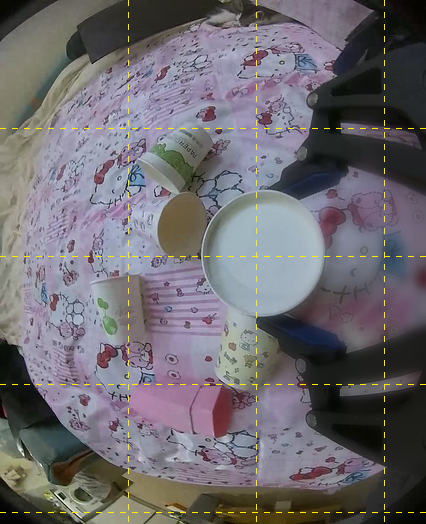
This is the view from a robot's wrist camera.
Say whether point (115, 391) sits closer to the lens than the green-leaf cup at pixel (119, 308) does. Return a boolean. false
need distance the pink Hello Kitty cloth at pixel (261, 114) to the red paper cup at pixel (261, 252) approx. 243 millimetres
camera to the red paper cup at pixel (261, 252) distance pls approx. 87 millimetres
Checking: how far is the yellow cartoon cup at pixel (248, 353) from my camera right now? approx. 146 millimetres
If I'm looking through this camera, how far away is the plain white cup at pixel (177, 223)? approx. 198 millimetres
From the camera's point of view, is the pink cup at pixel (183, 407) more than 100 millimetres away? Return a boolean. true
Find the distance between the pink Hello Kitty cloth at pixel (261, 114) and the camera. approx. 219 millimetres
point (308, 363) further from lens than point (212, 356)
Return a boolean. false
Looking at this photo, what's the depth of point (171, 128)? approx. 267 millimetres
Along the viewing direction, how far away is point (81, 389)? approx. 295 millimetres
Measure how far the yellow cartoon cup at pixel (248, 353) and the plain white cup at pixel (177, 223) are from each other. approx. 138 millimetres
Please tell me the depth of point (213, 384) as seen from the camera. approx. 211 millimetres
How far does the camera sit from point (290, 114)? approx. 202 millimetres
